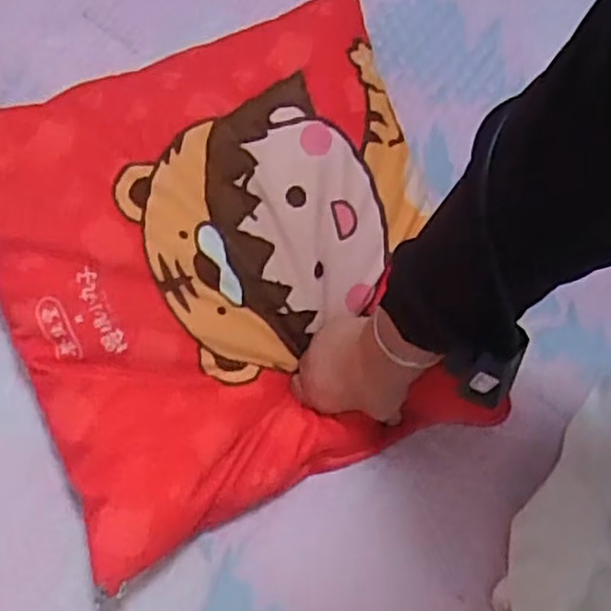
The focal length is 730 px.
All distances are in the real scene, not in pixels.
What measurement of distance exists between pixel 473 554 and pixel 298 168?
0.358 m

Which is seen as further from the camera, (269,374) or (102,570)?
(269,374)

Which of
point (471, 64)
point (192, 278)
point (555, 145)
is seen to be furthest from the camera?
point (471, 64)

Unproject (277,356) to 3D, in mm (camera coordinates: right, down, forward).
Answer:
(-24, 44, 627)

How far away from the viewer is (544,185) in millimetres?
388

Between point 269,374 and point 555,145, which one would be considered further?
point 269,374

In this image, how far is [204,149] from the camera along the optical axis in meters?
0.607

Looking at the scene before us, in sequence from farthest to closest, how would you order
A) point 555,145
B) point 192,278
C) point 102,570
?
point 192,278, point 102,570, point 555,145

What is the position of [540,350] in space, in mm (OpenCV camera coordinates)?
(219, 42, 690)

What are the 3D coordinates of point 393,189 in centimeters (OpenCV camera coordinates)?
(7.7, -10.2, 64.8)

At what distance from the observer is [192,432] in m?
0.574

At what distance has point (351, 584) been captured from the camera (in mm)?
615

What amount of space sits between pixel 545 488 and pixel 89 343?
1.287 ft

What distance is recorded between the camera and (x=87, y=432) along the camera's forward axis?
0.562m

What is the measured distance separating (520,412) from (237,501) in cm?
26.4

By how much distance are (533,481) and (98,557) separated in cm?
36.8

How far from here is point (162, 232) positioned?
58.1 centimetres

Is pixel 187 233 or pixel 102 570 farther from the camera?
pixel 187 233

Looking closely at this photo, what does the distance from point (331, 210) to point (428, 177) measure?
0.130m

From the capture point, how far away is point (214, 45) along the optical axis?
653mm

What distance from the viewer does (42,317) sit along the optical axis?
0.575 meters

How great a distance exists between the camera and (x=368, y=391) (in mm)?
593

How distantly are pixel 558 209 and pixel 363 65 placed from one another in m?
0.319
